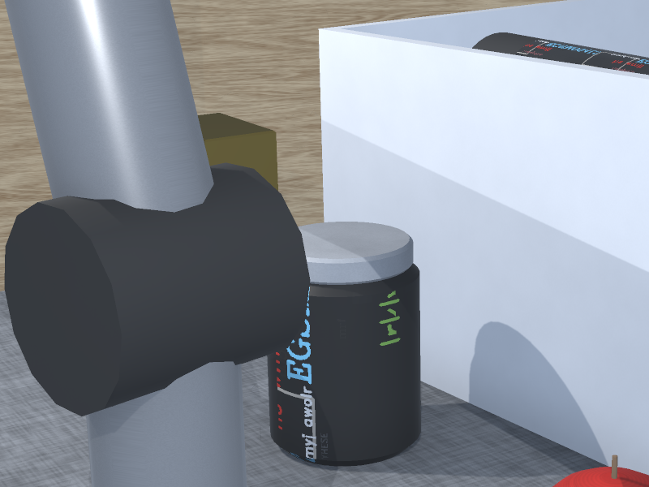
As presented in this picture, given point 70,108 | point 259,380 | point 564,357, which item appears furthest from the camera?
point 259,380

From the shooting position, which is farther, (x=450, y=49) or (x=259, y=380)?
(x=259, y=380)

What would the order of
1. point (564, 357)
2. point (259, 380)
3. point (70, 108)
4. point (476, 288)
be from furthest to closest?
point (259, 380) → point (476, 288) → point (564, 357) → point (70, 108)

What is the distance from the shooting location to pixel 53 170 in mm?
506

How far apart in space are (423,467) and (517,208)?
15.7 centimetres

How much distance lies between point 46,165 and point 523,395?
1.336 ft

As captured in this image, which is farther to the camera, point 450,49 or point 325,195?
point 325,195

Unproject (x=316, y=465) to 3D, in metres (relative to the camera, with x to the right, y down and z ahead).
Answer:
(-0.004, 0.126, 0.795)

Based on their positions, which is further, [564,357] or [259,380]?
[259,380]

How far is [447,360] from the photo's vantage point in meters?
0.889

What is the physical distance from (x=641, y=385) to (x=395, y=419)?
0.450 ft

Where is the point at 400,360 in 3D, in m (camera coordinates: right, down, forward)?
(0.042, 0.066, 0.783)

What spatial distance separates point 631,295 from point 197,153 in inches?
12.60

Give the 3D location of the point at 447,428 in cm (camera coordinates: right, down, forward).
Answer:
(7.4, 11.1, 84.1)

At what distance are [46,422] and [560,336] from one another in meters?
0.319

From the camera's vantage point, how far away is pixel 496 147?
813 mm

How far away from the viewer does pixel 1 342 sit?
39.81 inches

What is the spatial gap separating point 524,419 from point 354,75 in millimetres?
250

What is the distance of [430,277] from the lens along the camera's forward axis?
2.912 feet

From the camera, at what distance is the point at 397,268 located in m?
0.773

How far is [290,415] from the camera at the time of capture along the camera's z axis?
2.598 feet

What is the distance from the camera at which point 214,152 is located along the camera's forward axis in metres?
2.630

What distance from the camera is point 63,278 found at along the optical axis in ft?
1.610
